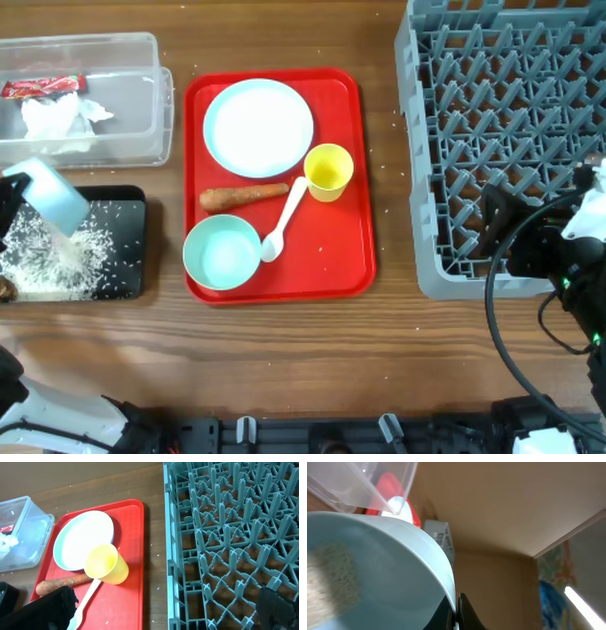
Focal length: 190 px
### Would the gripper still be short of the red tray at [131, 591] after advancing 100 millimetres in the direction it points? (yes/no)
yes

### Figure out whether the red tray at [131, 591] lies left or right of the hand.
left

